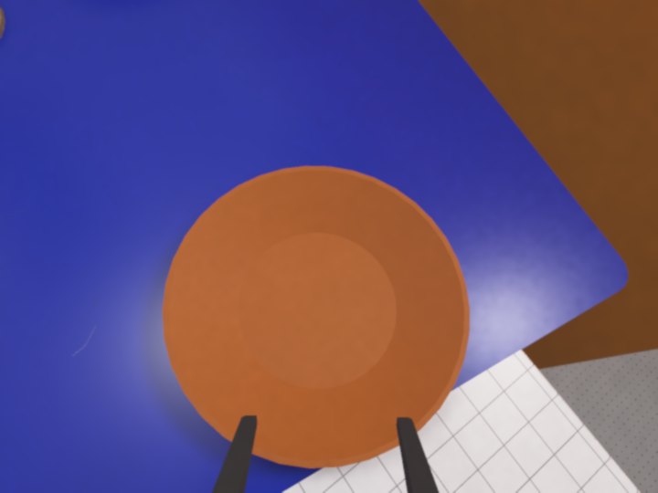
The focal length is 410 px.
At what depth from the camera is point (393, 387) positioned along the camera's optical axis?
0.209 m

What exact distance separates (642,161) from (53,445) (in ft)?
1.829

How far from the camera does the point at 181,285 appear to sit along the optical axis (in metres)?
0.210

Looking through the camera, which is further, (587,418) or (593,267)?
(587,418)

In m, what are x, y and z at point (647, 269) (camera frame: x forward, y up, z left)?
(0.499, -0.028, -0.388)

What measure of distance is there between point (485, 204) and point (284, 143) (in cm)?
13.8

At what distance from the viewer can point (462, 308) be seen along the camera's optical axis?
8.52 inches

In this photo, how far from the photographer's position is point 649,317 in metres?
0.533

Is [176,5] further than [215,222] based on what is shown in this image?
Yes

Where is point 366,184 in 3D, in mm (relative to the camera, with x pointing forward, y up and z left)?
(241, 36, -22)

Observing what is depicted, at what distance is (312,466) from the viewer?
0.597ft

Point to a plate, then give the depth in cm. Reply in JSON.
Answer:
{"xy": [316, 315], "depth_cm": 22.7}

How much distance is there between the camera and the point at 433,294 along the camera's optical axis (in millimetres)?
226

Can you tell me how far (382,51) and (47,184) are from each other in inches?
9.69

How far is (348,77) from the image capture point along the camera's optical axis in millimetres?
299

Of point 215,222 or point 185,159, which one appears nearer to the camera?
point 215,222

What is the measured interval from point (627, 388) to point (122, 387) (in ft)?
4.085

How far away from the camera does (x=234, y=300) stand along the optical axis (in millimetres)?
225
